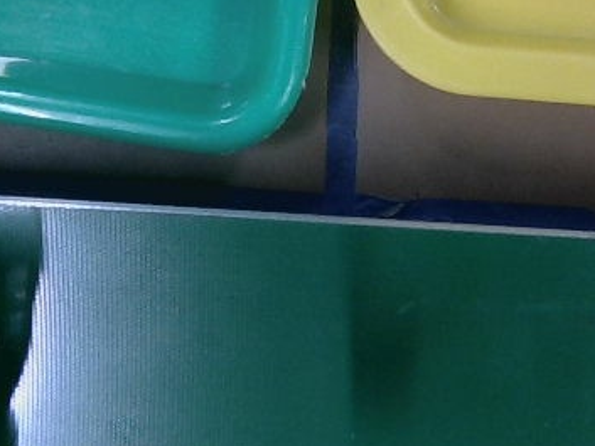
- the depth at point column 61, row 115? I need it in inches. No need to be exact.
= 9
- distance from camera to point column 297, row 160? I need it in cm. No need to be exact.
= 25
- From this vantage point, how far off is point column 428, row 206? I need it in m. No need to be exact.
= 0.25
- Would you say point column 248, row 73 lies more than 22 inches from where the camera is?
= Nope
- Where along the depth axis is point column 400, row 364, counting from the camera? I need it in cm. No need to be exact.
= 19
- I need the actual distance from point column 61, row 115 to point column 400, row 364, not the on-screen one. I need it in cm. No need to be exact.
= 12
